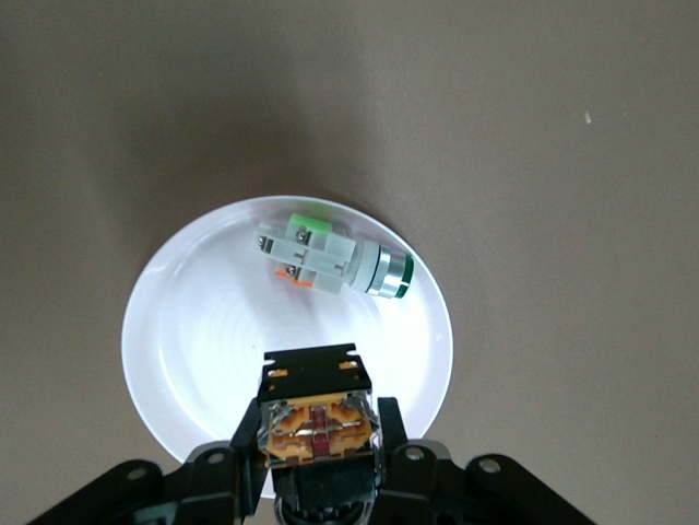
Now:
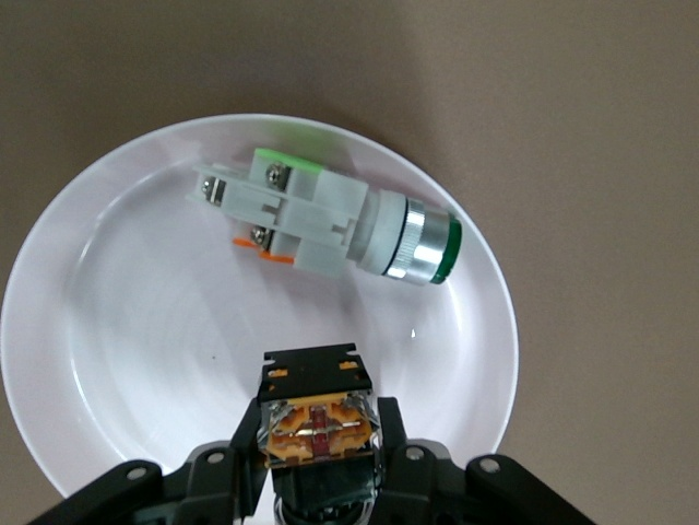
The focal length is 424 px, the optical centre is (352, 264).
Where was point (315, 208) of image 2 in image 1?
[325, 255]
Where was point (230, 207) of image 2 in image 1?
[275, 254]
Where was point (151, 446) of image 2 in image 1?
[210, 411]
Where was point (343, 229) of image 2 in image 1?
[341, 267]
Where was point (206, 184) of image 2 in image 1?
[260, 240]
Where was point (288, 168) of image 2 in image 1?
[309, 232]
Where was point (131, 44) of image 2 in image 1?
[207, 148]
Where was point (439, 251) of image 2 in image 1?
[399, 277]
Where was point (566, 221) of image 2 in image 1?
[484, 255]
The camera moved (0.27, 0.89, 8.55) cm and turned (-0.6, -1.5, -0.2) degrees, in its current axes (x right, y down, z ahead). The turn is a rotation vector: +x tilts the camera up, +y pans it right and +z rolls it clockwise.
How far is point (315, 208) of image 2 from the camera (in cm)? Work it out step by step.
Same point in image 1: (325, 255)
Lens distortion: small
Without the rotation = (325, 255) rotated by (0.6, 1.5, 0.2) degrees = (336, 250)
Disparity in y = 250 - 208 = 42 px
Pixels from centre = 250 - 264 = -14 px
Depth = (focal length × move down - pixels from centre × move ahead) / disparity = (424 × 0.89 - (-14) × 8.55) / 42 = (377.36 - (-119.7)) / 42 = 497.06 / 42 = 11.8 cm
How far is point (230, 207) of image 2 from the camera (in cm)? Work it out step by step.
Same point in image 1: (275, 254)
Lens distortion: small
Without the rotation = (275, 254) rotated by (0.6, 1.5, 0.2) degrees = (286, 249)
Disparity in x = 286 - 230 = 56 px
Pixels from centre = 286 - 352 = -66 px
Depth = (focal length × move right - pixels from centre × move ahead) / disparity = (424 × 0.27 - (-66) × 8.55) / 56 = (114.48 - (-564.3)) / 56 = 678.78 / 56 = 12.1 cm
